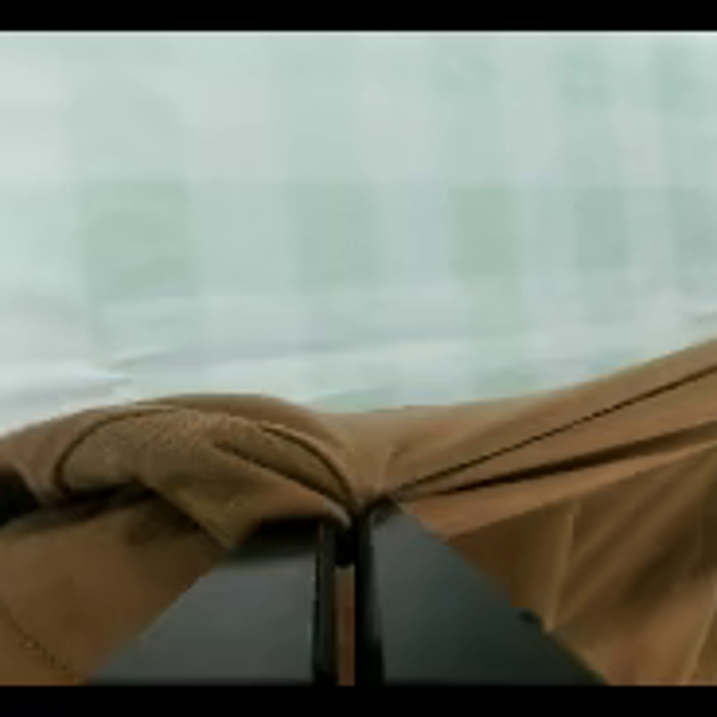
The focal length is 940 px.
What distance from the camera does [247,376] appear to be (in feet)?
0.998

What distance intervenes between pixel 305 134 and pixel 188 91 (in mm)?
44

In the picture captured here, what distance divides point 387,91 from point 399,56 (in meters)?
0.016

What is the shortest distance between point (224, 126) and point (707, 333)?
26.3cm

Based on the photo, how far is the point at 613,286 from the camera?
41.2 cm

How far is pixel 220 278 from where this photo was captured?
0.989 ft

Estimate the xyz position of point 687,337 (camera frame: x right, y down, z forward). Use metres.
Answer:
(0.155, -0.010, 0.440)

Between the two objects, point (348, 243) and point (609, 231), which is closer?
point (348, 243)

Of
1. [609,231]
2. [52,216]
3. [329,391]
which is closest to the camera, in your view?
[52,216]

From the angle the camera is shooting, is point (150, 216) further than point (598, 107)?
No

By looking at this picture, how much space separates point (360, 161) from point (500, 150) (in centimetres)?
7.1

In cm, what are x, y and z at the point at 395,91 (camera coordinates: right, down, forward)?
(1.4, -9.9, 35.0)

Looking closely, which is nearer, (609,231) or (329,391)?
(329,391)

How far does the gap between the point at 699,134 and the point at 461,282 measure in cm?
17.6

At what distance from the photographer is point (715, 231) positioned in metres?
0.457

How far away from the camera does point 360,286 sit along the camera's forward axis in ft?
1.092

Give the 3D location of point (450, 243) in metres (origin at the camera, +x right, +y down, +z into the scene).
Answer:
(0.035, -0.044, 0.359)

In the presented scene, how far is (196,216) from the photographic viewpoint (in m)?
0.299

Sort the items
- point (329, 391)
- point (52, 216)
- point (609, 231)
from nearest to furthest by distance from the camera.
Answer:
point (52, 216) < point (329, 391) < point (609, 231)

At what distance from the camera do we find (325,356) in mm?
322

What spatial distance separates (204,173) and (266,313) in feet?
0.162

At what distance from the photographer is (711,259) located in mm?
454

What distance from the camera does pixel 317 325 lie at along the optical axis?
32.2 centimetres
